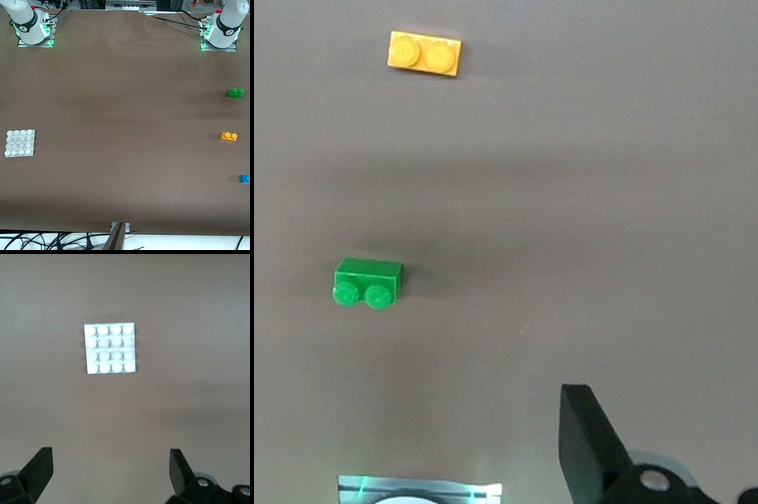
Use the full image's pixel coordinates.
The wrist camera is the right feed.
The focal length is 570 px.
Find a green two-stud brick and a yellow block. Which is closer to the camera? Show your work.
Green two-stud brick: pixel (367, 282), depth ≈ 56.3 cm
Yellow block: pixel (424, 53), depth ≈ 49.7 cm
Depths: 49.7 < 56.3
Closer: yellow block
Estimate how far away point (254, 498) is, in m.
0.690
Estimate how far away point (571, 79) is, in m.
0.533
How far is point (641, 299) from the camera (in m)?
0.585
